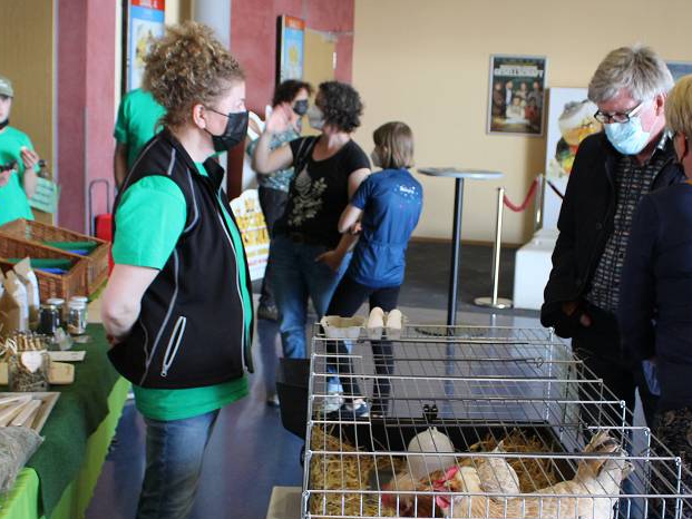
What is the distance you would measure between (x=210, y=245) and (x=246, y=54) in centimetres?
658

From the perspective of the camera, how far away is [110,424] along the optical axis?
3.36 meters

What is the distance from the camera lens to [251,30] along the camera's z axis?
8747 mm

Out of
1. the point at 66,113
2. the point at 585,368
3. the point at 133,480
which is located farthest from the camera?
the point at 66,113

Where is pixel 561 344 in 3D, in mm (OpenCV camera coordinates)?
(466, 185, 2266)

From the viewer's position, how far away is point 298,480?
4232 millimetres

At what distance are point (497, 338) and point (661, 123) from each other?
0.78 m

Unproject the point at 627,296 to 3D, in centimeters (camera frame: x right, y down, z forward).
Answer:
(61, 8, 227)

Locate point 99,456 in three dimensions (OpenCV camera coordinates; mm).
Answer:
(-734, 587, 3142)

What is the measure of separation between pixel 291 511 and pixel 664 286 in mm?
975

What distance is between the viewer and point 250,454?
14.8ft

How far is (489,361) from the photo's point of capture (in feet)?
6.67

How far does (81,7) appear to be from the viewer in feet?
22.5

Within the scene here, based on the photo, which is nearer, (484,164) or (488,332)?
(488,332)

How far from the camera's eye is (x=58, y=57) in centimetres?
696

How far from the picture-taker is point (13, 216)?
14.5 feet

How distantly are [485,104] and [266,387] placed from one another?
7.21 metres

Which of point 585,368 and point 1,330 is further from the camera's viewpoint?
point 1,330

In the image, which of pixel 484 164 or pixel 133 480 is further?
pixel 484 164

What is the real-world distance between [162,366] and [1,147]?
2528 mm

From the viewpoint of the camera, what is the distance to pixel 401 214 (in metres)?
4.38

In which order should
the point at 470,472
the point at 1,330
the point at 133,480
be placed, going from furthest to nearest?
the point at 133,480 > the point at 1,330 > the point at 470,472

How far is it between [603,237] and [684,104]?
618 mm
